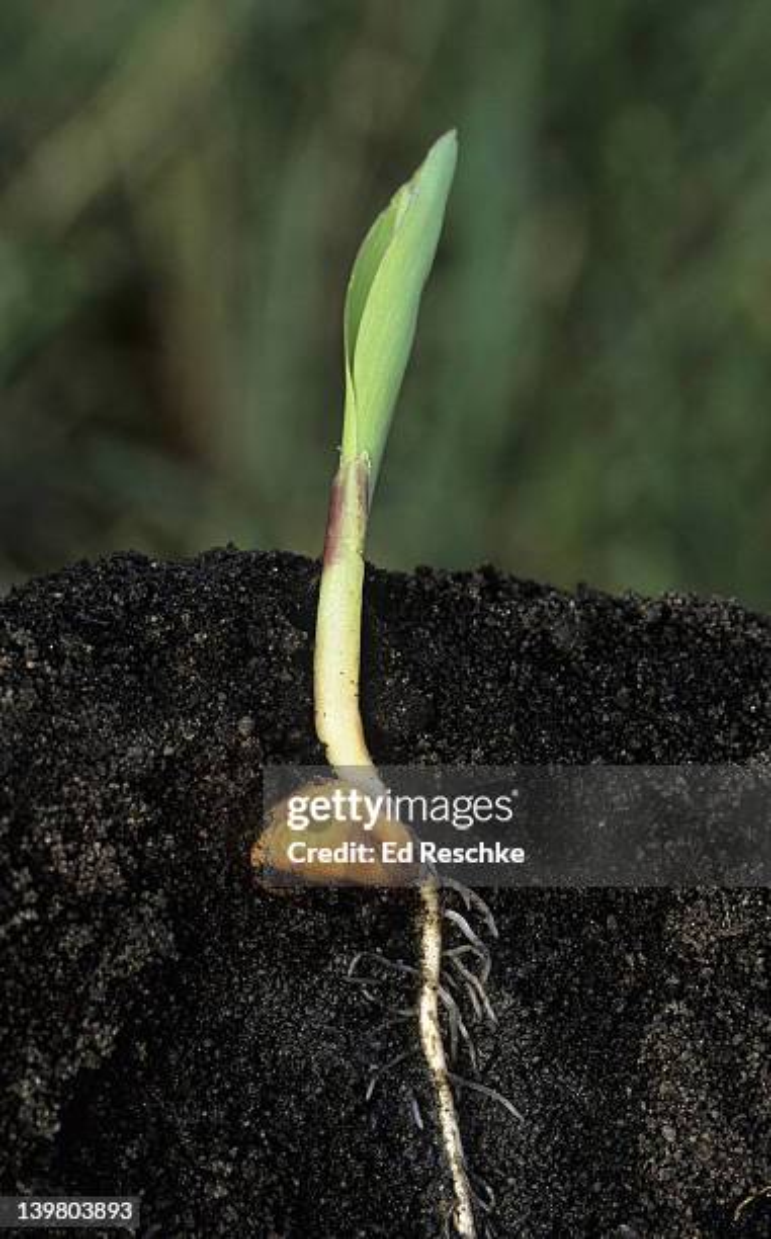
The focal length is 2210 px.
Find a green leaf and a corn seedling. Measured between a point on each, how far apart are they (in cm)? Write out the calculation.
Green leaf: pixel (391, 302), depth ≈ 14.4 cm
Corn seedling: pixel (334, 650), depth ≈ 14.0 cm
Difference across the image ≈ 2.3 cm
Depth difference = 14.4 − 14.0 = 0.4 cm
Straight-line distance = √(difference across the image² + depth difference²) = √(2.3² + 0.4²) = 2.3 cm
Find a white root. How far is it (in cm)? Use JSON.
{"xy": [440, 1059], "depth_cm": 13.8}
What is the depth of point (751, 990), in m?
0.140
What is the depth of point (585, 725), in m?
0.143
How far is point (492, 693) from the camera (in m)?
0.144
